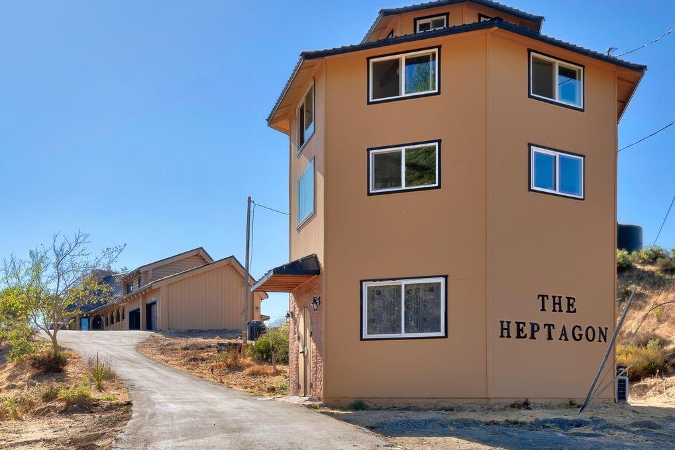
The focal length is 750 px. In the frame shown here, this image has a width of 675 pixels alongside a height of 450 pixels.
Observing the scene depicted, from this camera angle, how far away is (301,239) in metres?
19.8

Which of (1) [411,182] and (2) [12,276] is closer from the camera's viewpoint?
(1) [411,182]

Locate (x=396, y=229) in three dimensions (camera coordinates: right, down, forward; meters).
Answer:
(1.31, 0.10, 16.68)

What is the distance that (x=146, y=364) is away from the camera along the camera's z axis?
92.1 ft

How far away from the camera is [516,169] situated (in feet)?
54.7

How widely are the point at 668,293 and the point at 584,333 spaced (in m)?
19.1

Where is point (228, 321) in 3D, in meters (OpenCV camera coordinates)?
(-6.24, 5.58, 43.40)

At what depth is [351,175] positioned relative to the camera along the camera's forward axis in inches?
677

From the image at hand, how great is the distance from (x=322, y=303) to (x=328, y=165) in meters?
3.18

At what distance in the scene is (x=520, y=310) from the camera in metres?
16.2

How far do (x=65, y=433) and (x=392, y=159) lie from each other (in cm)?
883

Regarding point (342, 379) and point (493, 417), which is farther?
point (342, 379)

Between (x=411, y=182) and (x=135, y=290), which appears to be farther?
(x=135, y=290)

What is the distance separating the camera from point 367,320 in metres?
16.6

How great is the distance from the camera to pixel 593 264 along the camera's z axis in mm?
17473

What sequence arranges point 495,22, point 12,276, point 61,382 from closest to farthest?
point 495,22 < point 61,382 < point 12,276

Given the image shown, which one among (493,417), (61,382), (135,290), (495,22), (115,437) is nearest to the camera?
(115,437)

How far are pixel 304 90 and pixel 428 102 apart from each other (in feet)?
14.1

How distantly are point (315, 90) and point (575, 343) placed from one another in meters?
8.63

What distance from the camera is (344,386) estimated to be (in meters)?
16.5

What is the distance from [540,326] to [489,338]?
1.44 metres

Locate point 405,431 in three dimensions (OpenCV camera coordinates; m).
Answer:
(1.11, 3.37, 12.18)

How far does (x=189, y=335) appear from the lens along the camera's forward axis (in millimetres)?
38886
